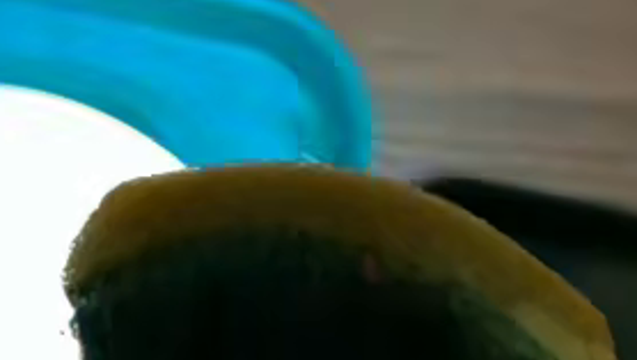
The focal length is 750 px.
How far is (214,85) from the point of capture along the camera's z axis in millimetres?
247

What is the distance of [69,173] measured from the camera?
0.766 feet

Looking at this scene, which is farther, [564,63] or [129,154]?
[564,63]

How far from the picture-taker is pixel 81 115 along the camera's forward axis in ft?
0.78

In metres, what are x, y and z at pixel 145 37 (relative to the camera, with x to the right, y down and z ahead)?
(-0.057, -0.046, 0.248)

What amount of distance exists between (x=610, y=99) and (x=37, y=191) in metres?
0.19

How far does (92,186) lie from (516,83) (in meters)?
0.15

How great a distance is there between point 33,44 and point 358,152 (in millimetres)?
112

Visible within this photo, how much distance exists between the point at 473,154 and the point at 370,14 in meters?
0.06

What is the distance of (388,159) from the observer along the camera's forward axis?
9.93 inches

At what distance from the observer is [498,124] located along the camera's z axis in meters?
0.26

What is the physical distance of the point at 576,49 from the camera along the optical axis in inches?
10.44

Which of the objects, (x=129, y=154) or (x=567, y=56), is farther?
(x=567, y=56)

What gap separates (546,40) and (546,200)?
0.06 metres

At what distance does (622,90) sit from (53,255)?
0.650 ft

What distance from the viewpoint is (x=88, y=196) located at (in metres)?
0.23

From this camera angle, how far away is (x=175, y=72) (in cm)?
24.7

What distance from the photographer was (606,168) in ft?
0.85

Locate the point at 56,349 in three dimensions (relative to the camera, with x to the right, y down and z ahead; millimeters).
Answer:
(-81, 52, 223)

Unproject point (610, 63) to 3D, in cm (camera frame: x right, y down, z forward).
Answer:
(10.1, -4.0, 26.5)

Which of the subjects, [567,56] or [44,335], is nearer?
[44,335]
